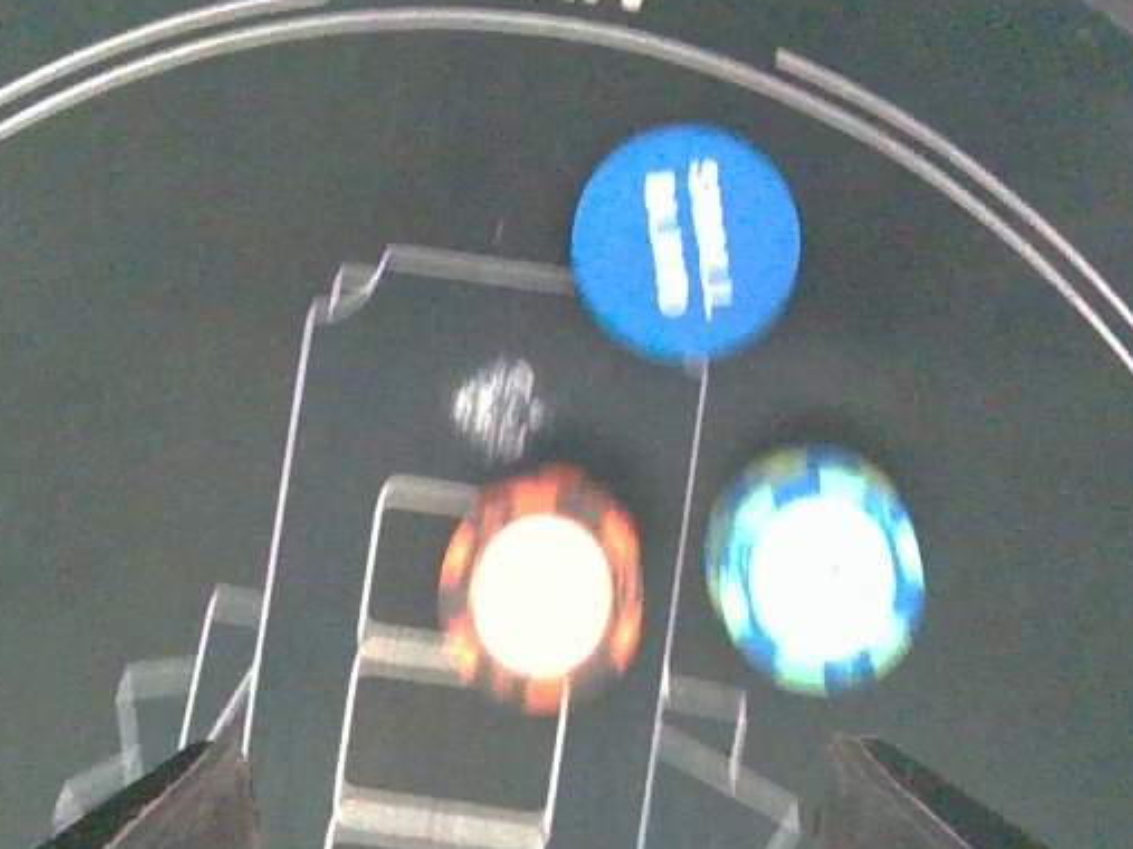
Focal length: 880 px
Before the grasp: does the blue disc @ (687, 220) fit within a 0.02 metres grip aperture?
no

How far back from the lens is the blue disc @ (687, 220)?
18.6 centimetres

